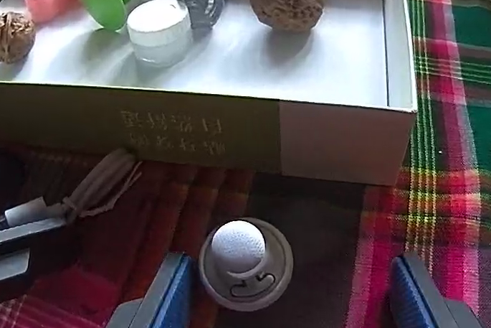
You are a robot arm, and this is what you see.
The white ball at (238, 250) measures 0.013 meters across.
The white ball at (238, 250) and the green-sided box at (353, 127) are 0.047 meters apart.
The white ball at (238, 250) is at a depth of 0.099 meters.
